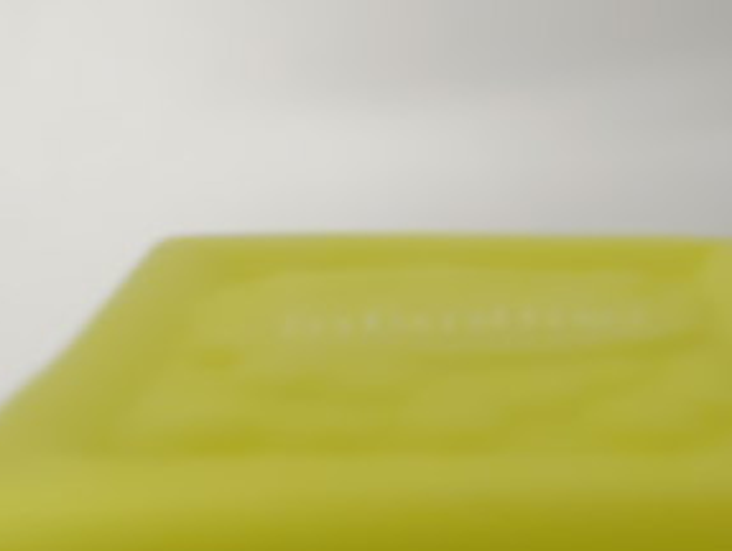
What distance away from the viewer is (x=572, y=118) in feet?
1.178

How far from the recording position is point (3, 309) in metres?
0.389

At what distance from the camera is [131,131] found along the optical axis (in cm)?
37.2

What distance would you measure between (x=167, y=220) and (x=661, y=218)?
14.2 centimetres

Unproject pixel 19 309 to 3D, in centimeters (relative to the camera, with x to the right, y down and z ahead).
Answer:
(-10.1, 1.0, 38.9)

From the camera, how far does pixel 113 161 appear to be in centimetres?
37.5

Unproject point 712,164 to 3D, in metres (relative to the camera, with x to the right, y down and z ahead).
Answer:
(0.098, -0.031, 0.359)

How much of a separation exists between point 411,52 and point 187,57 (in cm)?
6.2

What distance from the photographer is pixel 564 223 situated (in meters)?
0.367

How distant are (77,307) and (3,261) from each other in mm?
24

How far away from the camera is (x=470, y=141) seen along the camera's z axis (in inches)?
14.30

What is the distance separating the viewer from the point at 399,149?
36.6 centimetres

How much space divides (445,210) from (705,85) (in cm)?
8.0

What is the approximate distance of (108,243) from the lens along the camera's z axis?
1.250 feet

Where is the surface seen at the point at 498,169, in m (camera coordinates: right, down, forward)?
(0.038, -0.030, 0.365)

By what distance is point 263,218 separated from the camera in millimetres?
374
